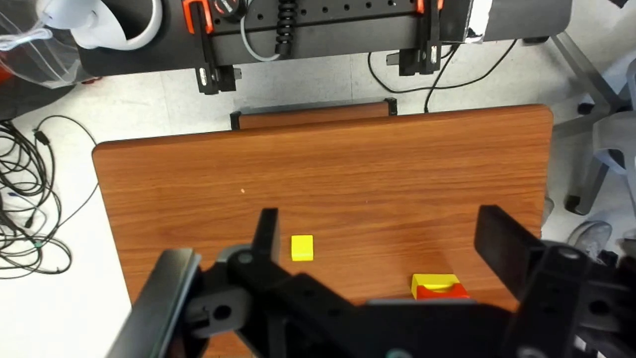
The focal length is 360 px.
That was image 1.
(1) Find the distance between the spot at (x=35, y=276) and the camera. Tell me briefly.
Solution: Around 1378 mm.
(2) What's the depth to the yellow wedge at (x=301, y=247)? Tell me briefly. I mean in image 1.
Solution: 516 mm.
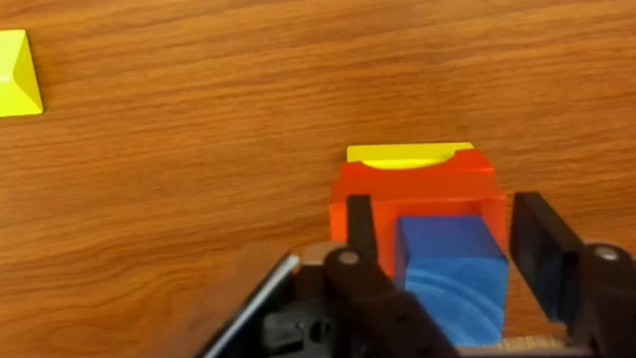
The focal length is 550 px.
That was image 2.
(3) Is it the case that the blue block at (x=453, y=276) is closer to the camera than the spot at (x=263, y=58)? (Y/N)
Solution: Y
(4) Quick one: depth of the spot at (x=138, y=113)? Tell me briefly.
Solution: 287 mm or so.
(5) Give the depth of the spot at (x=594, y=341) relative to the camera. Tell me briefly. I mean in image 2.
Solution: About 96 mm.
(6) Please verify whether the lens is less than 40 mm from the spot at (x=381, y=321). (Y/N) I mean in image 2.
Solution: N
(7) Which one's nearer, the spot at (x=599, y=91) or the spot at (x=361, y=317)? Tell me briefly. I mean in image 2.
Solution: The spot at (x=361, y=317) is nearer.
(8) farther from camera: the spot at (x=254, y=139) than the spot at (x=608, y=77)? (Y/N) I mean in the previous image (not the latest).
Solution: N
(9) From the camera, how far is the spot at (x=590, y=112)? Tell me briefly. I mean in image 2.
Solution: 270 mm or so.
